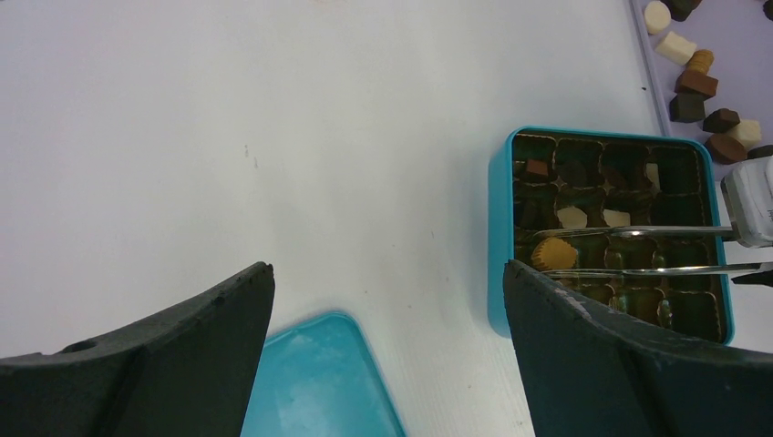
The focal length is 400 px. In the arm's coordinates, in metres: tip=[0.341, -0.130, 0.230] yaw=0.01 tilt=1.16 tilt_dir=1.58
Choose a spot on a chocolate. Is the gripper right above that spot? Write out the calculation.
Chocolate: at (723, 120)
Where the gripper would land: (385, 304)
Offset right in the picture ≈ 0.338 m
Offset up in the picture ≈ 0.179 m
Picture right, in the arm's axes = (cos(yaw), sin(yaw)) = (cos(0.01), sin(0.01)) = (1.000, 0.010)
Picture up, in the arm's axes = (-sin(yaw), cos(yaw)) = (-0.010, 1.000)
Move = offset right × picture right + offset up × picture up = 0.338 × (1.000, 0.010) + 0.179 × (-0.010, 1.000) = (0.336, 0.182) m
New position = tip + move = (0.341, -0.130) + (0.336, 0.182) = (0.677, 0.052) m
Distance to move = √(0.336² + 0.182²) = 0.382 m
Lined up (within 0.02 m)? 0.382 ≥ 0.02, so no
